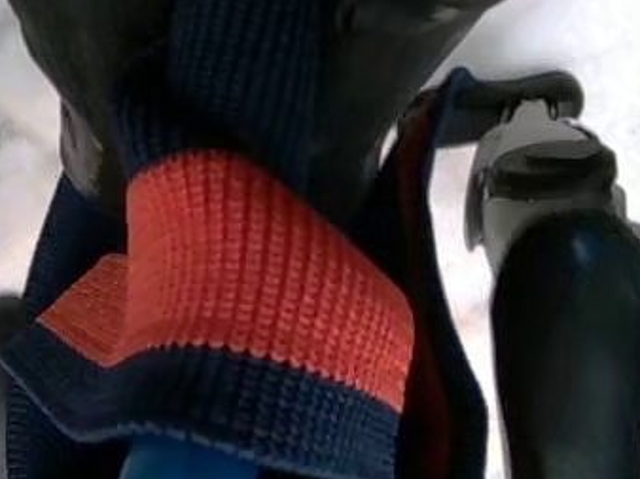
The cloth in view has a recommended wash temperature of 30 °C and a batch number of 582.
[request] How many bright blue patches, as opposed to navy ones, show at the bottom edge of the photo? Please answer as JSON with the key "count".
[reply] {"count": 1}
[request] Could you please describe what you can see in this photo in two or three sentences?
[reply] The photo is a close-up of a ribbed, knitted-looking fabric with a red band and dark navy parts, folded beneath large dark shapes at the top. On the right are grey and black mechanical-looking parts, and a patch of bright blue shows at the bottom edge. The background is pale and whitish.
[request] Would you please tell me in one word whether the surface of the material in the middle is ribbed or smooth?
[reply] Ribbed
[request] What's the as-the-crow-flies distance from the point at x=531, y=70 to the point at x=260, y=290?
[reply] ~78.7 centimetres
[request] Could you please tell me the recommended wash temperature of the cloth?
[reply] It is 30 °C.
